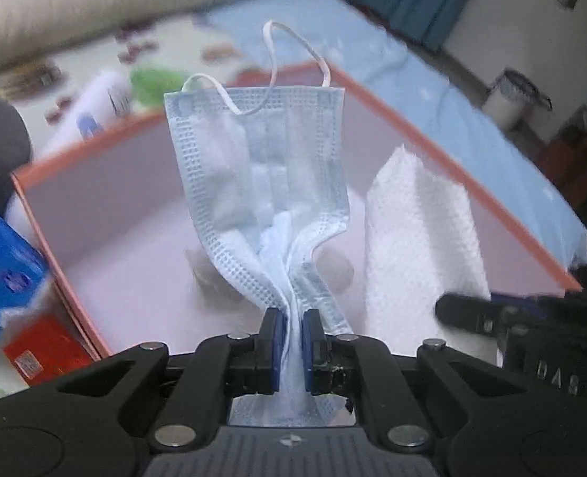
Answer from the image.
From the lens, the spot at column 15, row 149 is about 0.26 meters away.
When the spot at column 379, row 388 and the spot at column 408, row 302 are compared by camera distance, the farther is the spot at column 408, row 302.
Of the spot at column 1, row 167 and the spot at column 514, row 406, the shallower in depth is the spot at column 514, row 406.
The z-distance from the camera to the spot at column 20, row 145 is 0.27 meters.
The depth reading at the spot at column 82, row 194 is 0.25 meters.
